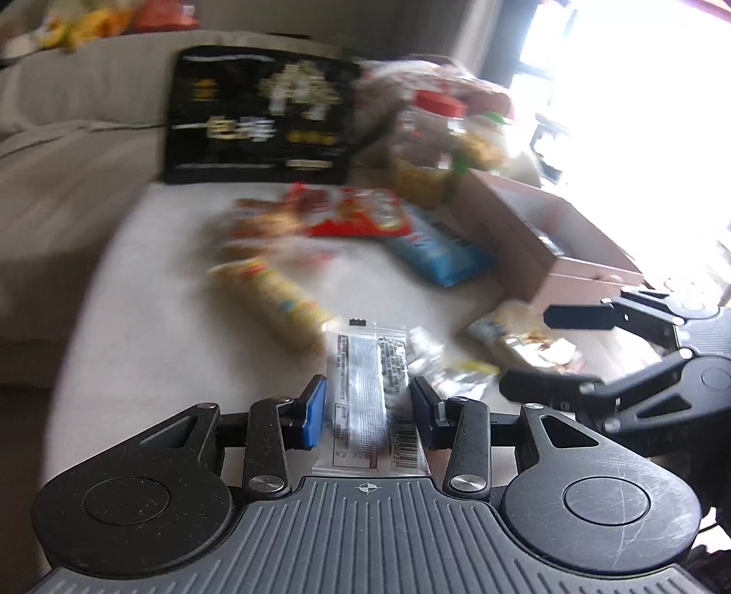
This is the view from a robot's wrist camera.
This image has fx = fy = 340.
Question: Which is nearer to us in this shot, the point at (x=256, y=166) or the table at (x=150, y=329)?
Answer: the table at (x=150, y=329)

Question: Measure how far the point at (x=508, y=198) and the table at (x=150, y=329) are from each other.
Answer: around 44.2 centimetres

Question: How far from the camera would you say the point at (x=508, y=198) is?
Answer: around 42.9 centimetres

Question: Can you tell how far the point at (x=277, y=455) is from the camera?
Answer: around 6.9 centimetres

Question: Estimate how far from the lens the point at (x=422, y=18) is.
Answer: around 75.6 centimetres

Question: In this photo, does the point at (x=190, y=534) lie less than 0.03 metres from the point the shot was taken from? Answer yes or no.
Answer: no

